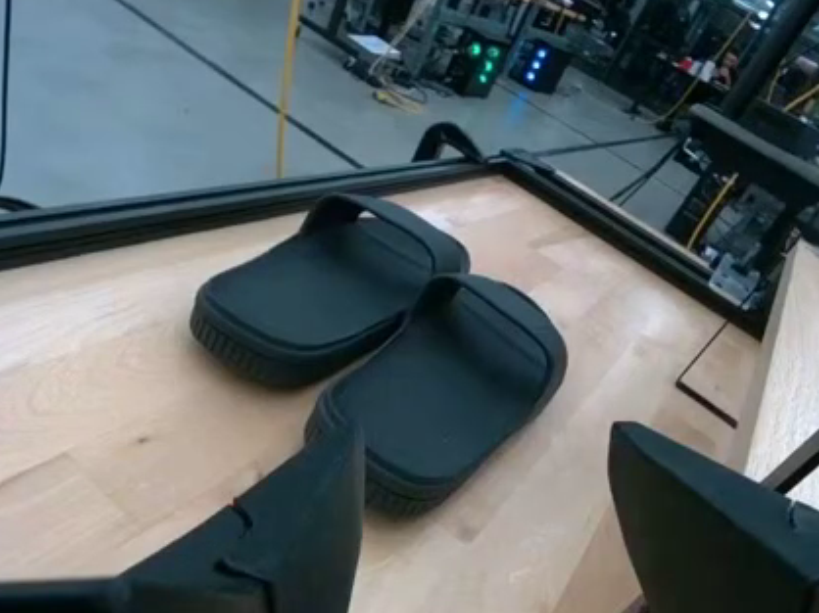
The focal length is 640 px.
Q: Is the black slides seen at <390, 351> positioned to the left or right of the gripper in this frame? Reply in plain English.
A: Easy: left.
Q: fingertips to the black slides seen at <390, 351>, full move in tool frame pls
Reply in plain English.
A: You'd move 1.3 inches to the left, 2.9 inches down and 9.1 inches forward.
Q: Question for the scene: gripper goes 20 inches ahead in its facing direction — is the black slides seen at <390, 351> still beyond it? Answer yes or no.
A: No
